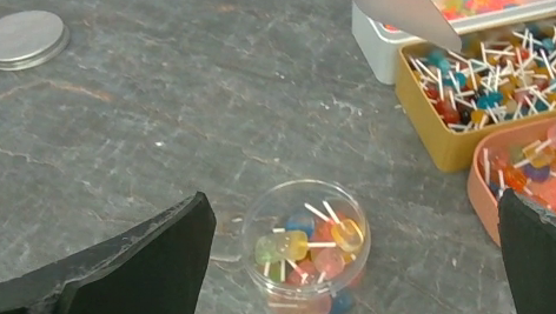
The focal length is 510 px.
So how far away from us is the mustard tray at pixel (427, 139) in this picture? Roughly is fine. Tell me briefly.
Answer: Around 421 mm.
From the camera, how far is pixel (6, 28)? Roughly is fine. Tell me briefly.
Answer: Depth: 576 mm.
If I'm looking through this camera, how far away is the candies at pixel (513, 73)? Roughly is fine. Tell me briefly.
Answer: Close to 439 mm.
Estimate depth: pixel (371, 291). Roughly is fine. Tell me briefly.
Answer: Somewhere near 357 mm.
